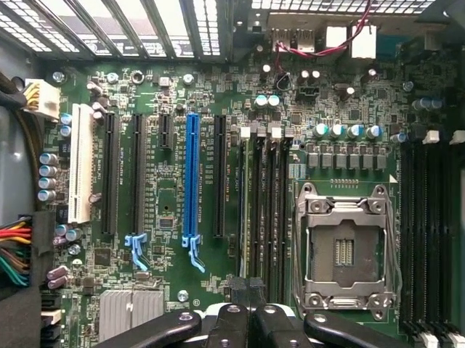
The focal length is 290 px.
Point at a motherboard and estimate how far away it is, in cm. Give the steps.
Pixel: (197, 177)
Edge pixels: (46, 204), (442, 193)
Apparent span = sqrt((442 - 46)^2 + (204 - 193)^2) = 396 px
Actual span ≈ 30.5 cm
Depth = focal length * actual span / apparent span = 290 * 30.5 / 396 = 22.3 cm
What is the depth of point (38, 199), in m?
0.21
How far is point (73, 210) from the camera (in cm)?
20.3
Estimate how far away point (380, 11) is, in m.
0.18
